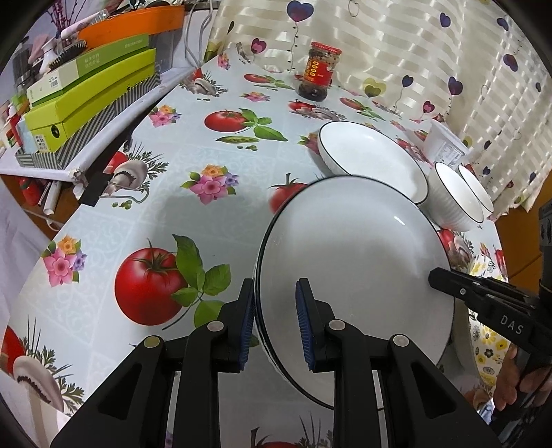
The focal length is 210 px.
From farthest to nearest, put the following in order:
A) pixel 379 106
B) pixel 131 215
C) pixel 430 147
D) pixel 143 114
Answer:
pixel 379 106 > pixel 430 147 > pixel 143 114 > pixel 131 215

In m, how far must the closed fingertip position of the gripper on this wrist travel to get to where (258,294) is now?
0.025

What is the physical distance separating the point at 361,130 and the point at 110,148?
0.423m

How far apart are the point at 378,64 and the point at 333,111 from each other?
0.264 meters

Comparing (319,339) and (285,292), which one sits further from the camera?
(285,292)

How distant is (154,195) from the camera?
192mm

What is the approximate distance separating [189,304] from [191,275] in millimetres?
24

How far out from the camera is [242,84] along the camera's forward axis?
38.7 centimetres

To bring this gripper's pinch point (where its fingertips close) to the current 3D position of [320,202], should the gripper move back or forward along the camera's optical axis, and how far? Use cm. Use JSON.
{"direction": "forward", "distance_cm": 2.8}

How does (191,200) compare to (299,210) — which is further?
(191,200)

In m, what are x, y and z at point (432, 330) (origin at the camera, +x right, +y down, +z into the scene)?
(0.136, 0.085, 0.129)

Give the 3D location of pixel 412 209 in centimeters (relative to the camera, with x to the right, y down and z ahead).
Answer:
(12.6, -2.0, 16.3)

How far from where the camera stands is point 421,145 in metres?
0.424

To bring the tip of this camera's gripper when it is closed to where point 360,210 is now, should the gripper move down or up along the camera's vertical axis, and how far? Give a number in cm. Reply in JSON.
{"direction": "up", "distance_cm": 5.3}

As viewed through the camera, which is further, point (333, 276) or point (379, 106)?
point (379, 106)

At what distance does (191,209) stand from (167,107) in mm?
220

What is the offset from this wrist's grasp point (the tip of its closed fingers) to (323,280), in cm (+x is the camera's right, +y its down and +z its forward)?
(3.5, 0.1, 1.8)

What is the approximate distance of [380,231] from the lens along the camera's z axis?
0.172 m

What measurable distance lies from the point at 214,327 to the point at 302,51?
621mm

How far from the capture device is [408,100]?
46.6 cm

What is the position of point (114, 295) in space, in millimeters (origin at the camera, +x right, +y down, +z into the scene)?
(-133, 53, 133)

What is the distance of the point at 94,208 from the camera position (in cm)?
16.9

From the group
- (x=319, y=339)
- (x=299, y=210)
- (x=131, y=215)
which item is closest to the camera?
(x=319, y=339)

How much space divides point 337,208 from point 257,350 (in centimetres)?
12.6

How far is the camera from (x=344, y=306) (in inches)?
5.70

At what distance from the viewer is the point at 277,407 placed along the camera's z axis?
11.5cm

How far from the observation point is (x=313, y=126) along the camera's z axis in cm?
31.9
